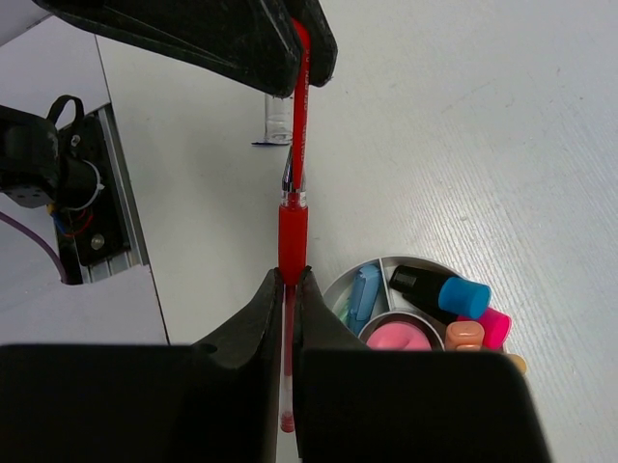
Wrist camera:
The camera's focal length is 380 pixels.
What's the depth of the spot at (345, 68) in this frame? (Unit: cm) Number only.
43.9
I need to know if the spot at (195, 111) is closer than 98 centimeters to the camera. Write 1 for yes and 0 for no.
1
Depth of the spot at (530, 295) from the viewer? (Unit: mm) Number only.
353
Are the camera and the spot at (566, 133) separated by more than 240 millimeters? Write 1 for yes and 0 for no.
1
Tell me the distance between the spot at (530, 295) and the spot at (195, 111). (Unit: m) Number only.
0.433
